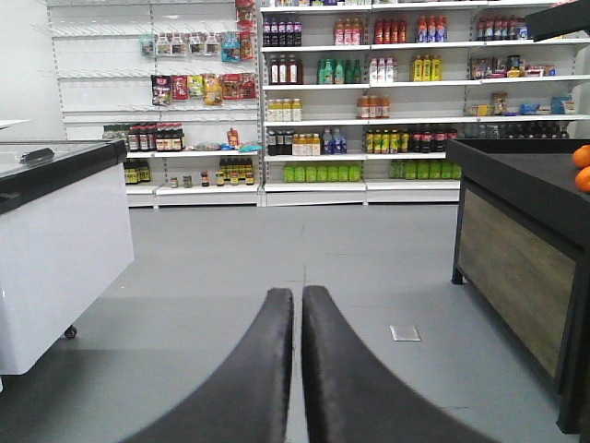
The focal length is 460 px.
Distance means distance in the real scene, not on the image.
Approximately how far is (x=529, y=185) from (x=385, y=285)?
1.127m

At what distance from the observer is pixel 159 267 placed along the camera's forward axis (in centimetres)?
269.7

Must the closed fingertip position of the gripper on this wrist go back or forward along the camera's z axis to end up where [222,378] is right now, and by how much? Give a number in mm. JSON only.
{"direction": "back", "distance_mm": 44}

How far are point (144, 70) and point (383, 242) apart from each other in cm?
260.3

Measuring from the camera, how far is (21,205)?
1174mm

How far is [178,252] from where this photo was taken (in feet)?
9.650

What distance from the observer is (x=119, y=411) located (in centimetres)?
151.4

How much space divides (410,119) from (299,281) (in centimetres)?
205.0

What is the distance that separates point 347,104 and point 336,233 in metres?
1.395

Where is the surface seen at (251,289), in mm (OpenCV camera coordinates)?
(-213, 433, 2376)

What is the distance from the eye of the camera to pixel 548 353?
147.4 centimetres

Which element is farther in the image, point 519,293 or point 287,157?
point 287,157

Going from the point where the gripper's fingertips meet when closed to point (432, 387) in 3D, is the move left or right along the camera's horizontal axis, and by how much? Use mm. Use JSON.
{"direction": "right", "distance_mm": 491}

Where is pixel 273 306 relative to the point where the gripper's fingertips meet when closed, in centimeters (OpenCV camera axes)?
(-0.4, -0.7, -1.6)

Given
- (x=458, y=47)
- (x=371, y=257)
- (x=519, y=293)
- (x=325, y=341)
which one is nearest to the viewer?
(x=325, y=341)

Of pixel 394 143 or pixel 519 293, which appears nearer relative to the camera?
pixel 519 293

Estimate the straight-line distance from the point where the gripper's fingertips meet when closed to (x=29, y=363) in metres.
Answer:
1.353

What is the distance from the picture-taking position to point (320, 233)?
3212mm

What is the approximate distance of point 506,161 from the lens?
167.9 cm

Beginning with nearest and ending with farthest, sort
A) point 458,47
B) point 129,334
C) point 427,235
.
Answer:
point 129,334
point 427,235
point 458,47

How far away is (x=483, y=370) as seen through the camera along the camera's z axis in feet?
5.525

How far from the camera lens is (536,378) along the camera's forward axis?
5.354ft

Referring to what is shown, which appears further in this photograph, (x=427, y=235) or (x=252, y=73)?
(x=252, y=73)

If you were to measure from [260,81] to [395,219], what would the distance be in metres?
1.704

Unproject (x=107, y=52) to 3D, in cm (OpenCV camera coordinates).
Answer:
(-161.2, -135.0, 401.8)

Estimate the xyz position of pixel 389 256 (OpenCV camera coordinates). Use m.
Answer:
(0.596, 0.304, 2.788)

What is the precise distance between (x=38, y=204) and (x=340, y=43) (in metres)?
3.046
